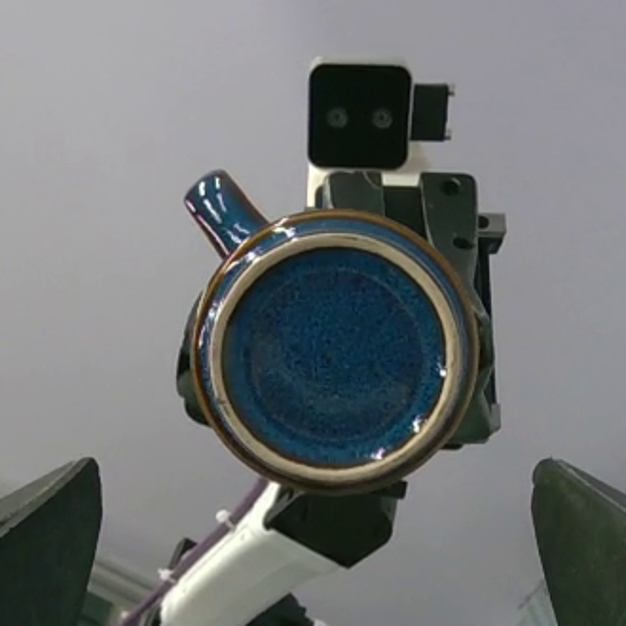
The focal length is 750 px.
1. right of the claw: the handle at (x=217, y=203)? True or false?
False
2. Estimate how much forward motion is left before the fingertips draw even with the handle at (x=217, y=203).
7.2 centimeters
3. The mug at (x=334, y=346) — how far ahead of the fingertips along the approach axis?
2.0 centimeters
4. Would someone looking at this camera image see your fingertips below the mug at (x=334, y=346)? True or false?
True
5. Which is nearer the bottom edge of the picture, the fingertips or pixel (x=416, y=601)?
Pixel (x=416, y=601)
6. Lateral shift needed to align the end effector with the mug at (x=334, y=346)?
0.4 centimeters right
